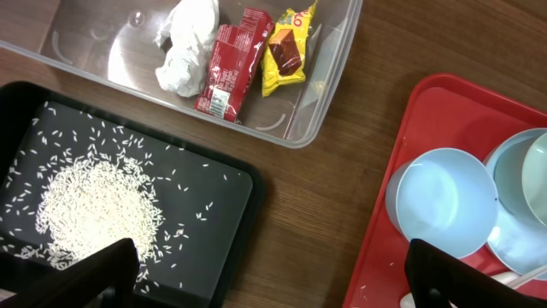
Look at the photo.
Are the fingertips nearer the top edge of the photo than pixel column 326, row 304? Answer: yes
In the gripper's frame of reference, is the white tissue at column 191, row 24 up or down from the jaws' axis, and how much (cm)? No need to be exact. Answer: 7cm up
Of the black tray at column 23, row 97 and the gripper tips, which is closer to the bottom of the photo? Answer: the gripper tips
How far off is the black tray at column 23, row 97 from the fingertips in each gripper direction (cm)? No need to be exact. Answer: 26cm left; 0cm up; 21cm forward
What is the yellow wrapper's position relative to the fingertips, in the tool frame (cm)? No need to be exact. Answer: 1cm right; 5cm up; 23cm forward
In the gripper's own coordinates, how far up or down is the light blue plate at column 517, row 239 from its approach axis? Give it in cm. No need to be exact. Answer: 18cm down
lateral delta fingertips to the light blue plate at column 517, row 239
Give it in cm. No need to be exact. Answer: 31cm right
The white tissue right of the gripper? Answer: no
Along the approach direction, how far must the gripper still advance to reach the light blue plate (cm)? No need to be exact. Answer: 19cm
